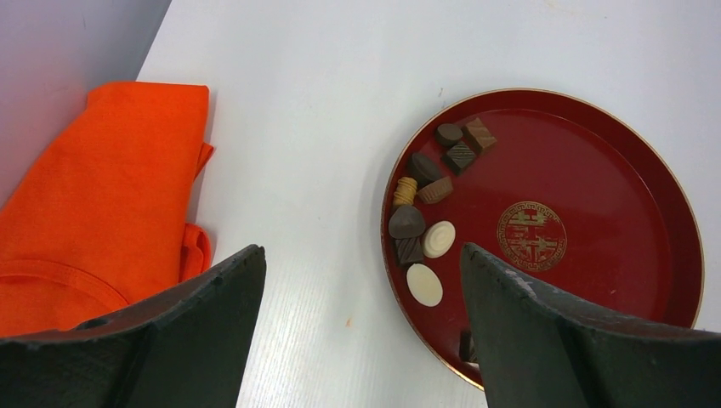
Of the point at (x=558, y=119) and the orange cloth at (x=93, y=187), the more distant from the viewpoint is the point at (x=558, y=119).
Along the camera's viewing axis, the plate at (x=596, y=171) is 0.383 m out.
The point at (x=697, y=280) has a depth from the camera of 0.335 m.
